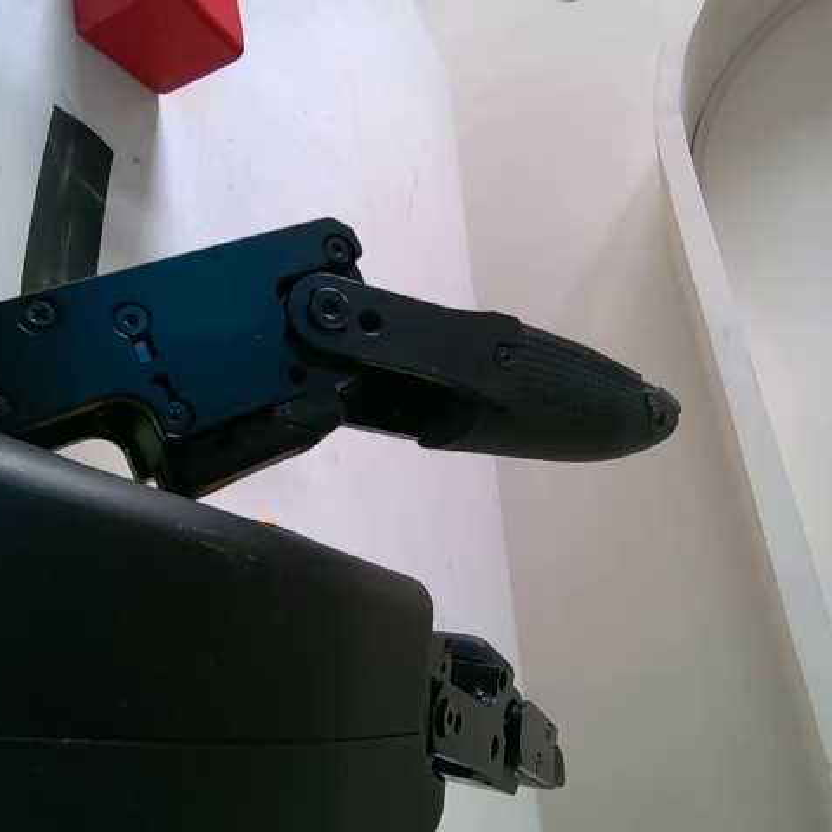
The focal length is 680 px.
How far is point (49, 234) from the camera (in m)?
0.231
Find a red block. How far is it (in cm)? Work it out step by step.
Location: (167, 42)
Edges: (94, 46), (243, 46)
Span in the image = 243 − 94 = 149 px
True span ≈ 5.8 cm
Distance from the camera = focal length × true span ÷ span in the image = 680 × 5.8 ÷ 149 = 26.5 cm
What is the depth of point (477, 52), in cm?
95.3
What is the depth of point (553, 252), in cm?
84.1
